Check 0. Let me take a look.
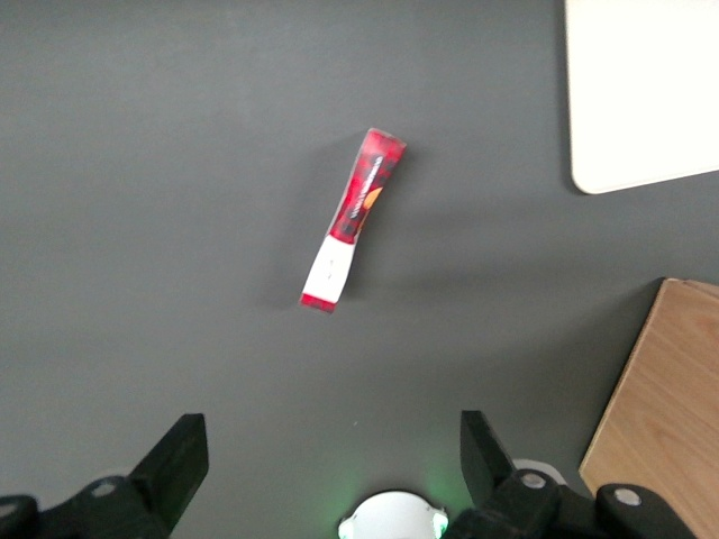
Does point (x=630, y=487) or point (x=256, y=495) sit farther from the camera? point (x=256, y=495)
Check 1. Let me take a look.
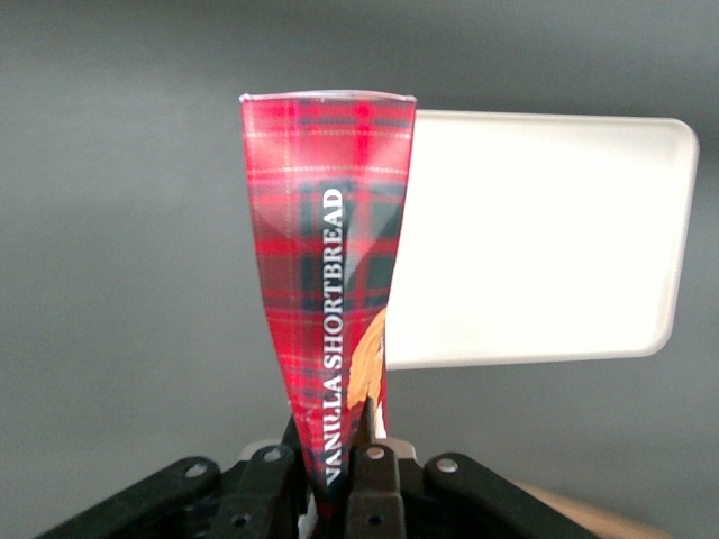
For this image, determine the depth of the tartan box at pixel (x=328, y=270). roughly 97 millimeters
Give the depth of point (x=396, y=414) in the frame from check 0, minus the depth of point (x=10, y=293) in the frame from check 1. 201 millimeters
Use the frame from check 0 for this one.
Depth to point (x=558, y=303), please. roughly 563 millimeters
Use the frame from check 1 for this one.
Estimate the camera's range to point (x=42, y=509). roughly 465 millimeters
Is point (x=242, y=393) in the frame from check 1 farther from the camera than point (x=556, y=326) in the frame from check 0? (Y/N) N
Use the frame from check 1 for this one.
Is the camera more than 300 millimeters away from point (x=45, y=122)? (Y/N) Y
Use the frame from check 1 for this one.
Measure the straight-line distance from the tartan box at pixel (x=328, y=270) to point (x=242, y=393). roughly 412 millimeters
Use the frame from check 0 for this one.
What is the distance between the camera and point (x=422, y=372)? roughly 595 millimeters
